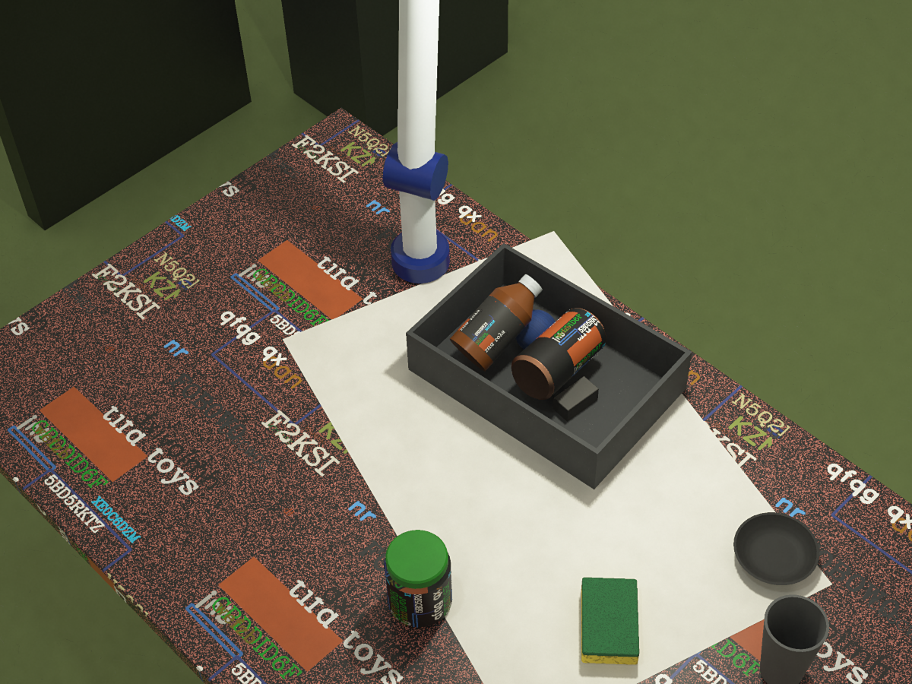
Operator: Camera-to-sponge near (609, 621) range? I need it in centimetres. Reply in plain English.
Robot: About 165 centimeters from the camera.
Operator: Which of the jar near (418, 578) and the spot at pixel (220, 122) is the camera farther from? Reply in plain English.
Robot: The spot at pixel (220, 122) is farther.
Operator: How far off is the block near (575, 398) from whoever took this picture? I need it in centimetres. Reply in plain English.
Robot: The block near (575, 398) sits about 185 centimeters away.
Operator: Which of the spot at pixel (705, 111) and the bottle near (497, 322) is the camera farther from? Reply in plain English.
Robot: The spot at pixel (705, 111) is the more distant one.
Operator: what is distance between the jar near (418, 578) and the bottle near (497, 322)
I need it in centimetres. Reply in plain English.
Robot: Approximately 38 centimeters.
